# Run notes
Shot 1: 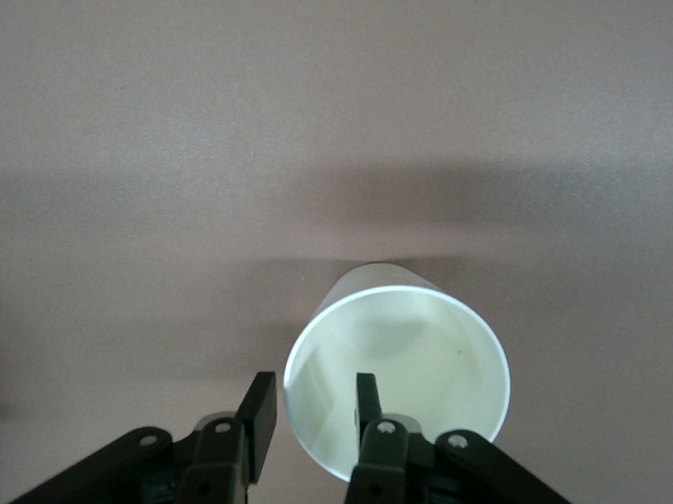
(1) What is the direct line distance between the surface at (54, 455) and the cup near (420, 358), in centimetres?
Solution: 22.3 cm
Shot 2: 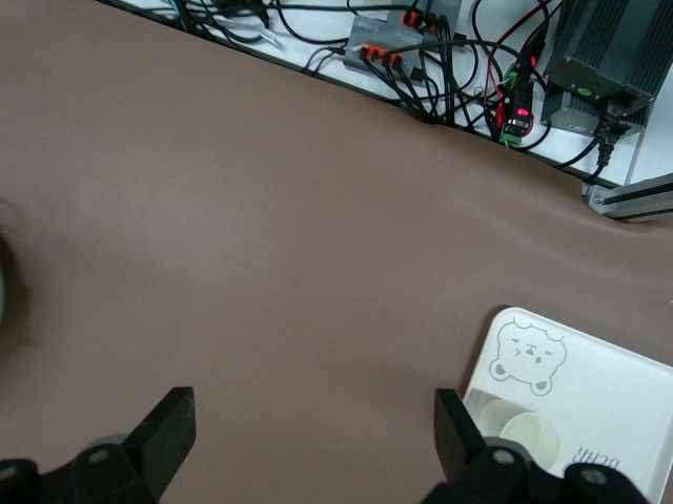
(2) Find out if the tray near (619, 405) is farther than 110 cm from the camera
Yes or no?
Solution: no
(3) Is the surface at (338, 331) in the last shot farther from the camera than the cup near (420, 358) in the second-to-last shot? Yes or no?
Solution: yes
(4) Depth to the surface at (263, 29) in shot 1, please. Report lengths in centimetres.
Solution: 19.1 cm
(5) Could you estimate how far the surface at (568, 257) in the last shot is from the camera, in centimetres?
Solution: 56.7 cm
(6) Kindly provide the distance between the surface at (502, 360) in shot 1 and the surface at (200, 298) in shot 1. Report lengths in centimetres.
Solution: 15.4 cm
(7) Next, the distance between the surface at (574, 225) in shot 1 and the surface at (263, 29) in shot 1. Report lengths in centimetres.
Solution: 18.2 cm
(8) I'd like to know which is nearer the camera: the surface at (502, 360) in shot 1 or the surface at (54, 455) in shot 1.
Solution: the surface at (502, 360) in shot 1
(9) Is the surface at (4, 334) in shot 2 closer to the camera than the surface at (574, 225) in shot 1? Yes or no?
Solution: no
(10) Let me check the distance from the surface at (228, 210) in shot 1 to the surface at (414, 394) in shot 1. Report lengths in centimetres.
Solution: 12.9 cm
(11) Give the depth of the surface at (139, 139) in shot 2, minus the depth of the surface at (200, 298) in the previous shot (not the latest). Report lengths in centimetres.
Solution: 31.6 cm
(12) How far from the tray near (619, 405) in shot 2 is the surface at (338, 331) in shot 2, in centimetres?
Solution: 40.7 cm
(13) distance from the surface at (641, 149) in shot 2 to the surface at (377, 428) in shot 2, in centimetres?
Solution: 54.7 cm
